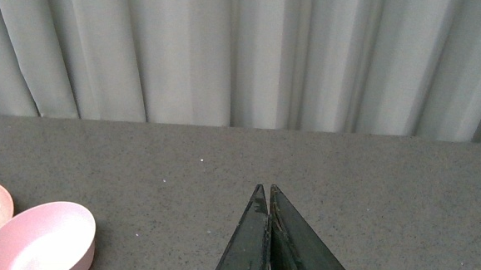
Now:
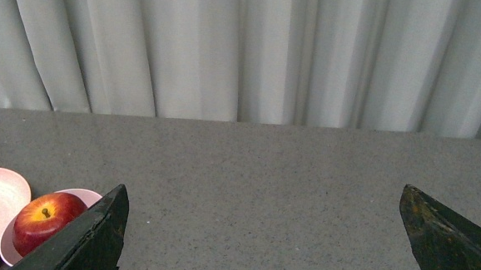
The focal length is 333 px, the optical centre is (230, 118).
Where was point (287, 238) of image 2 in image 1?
hidden
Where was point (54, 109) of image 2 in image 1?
[41, 115]
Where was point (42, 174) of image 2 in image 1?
[27, 184]
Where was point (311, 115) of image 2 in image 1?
[306, 119]
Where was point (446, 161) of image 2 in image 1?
[443, 166]
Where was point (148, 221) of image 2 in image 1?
[137, 234]
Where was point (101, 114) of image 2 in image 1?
[90, 119]
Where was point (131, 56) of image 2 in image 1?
[120, 61]
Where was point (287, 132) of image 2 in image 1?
[281, 137]
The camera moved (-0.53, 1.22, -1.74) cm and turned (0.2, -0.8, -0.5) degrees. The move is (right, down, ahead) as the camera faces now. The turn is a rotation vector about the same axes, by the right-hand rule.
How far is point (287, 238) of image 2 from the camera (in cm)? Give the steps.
Same point in image 1: hidden, so can't triangulate
Depth by eye ≈ 44.0 cm
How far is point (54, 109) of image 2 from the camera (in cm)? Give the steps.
Same point in image 1: (41, 115)
Lens distortion: small
Without the rotation = (41, 115) rotated by (-0.2, 0.8, 0.5) degrees = (47, 115)
Shift in x = 47 - 54 = -7 px, too small to triangulate
Depth by eye ≈ 71.8 cm
